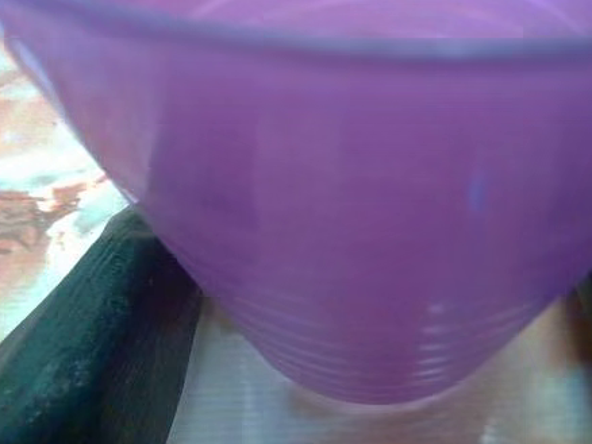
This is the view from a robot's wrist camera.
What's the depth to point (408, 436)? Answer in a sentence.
Point (408, 436) appears at a camera distance of 8.1 cm.
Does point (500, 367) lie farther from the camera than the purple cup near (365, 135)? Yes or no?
yes
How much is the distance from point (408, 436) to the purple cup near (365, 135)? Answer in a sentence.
The vector from point (408, 436) to the purple cup near (365, 135) has a length of 5.0 cm.
